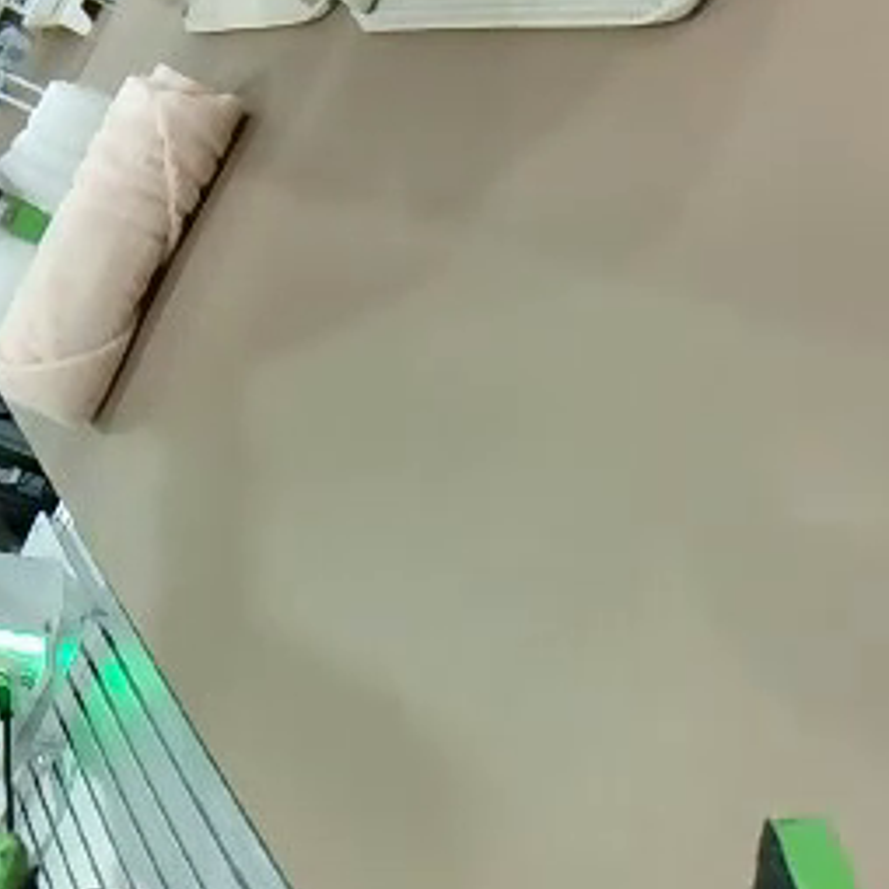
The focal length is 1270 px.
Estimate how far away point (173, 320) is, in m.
0.69
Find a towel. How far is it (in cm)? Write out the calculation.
Position in the image: (169, 131)
Edge pixels: (27, 414), (189, 81)
Apparent span = √((189 - 27)² + (414 - 81)²) = 370 px
Physical span ≈ 21.8 cm
Depth = focal length × physical span / apparent span = 1270 × 21.8 / 370 = 74.8 cm
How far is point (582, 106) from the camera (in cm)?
43.5
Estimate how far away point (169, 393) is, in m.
0.67
